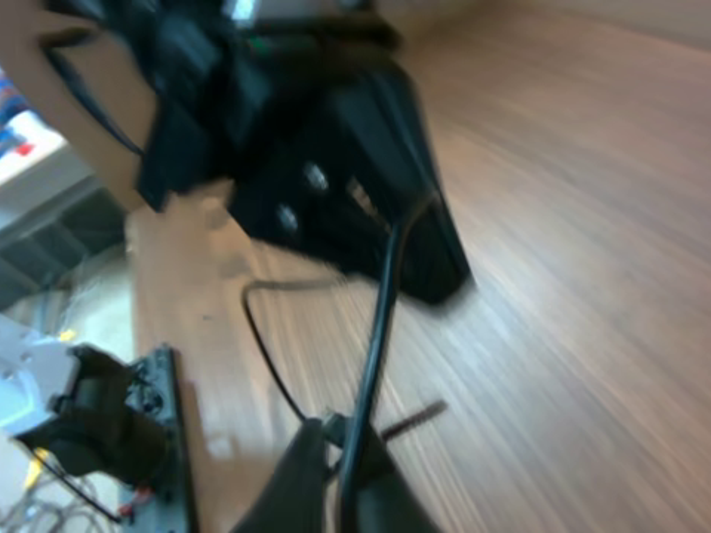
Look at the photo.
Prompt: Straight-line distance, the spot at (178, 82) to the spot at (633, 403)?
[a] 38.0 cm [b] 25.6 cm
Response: [a] 38.0 cm

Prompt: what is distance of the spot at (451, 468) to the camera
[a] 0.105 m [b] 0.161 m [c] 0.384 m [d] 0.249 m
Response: [c] 0.384 m

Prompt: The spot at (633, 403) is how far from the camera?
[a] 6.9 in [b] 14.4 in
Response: [b] 14.4 in

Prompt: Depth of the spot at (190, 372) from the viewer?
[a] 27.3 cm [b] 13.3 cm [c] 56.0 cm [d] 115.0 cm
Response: [c] 56.0 cm

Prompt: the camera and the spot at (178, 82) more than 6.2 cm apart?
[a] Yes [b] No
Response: [a] Yes

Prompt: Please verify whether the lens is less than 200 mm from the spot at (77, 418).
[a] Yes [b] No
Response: [b] No

